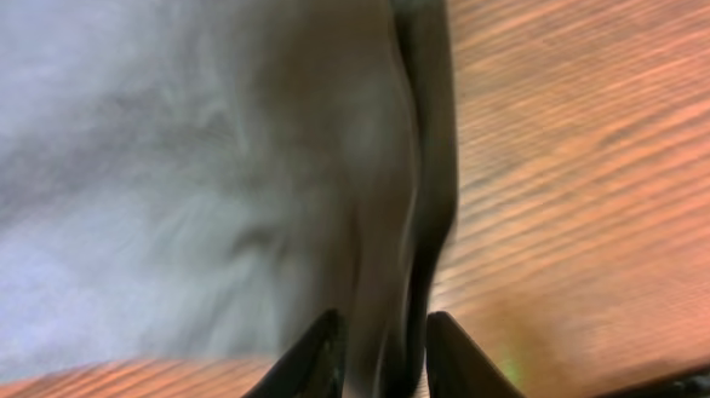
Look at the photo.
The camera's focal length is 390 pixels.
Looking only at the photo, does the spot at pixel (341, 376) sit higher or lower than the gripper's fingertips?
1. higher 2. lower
2. lower
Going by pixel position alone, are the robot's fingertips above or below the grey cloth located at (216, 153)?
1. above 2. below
2. below
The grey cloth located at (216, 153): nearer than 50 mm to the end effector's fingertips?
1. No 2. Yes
1. No
